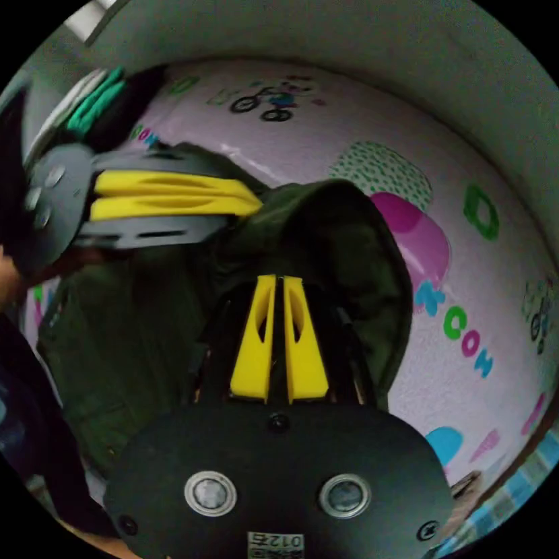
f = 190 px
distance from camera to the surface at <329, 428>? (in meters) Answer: 0.043 m
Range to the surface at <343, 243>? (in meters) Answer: 0.130 m
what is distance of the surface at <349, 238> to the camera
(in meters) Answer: 0.127 m
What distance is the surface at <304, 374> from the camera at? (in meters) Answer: 0.063 m
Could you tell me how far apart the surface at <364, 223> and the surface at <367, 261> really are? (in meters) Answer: 0.027 m
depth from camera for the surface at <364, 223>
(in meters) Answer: 0.120 m
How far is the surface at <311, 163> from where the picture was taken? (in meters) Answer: 0.172 m
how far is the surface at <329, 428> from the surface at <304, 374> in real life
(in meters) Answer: 0.023 m
